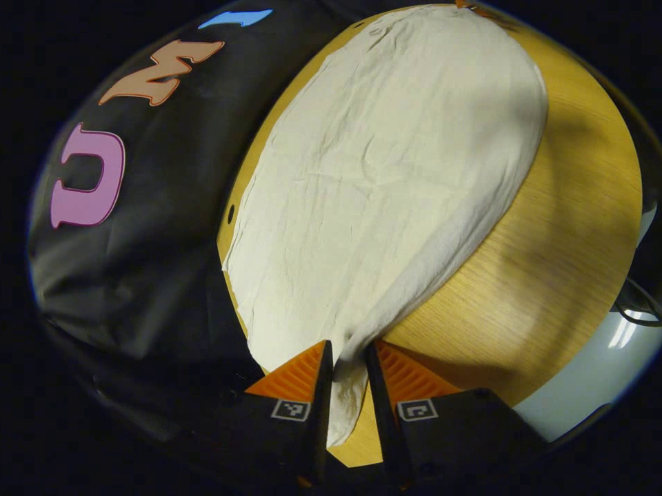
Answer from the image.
> What's the depth of pixel <165, 273> in this frame?
About 520 mm from the camera.
> From where the camera sits, does pixel <365, 89> lie nearer than pixel <521, 340>? Answer yes or no.
no
> Is pixel <233, 319> located more distant from the camera compared to pixel <347, 229>? Answer yes or no.
yes
> What is the Euclidean distance between pixel <521, 340> and pixel <423, 200>?
Best guess: 100 mm.
> What's the depth of pixel <423, 200> in this frame?
112 mm, roughly.
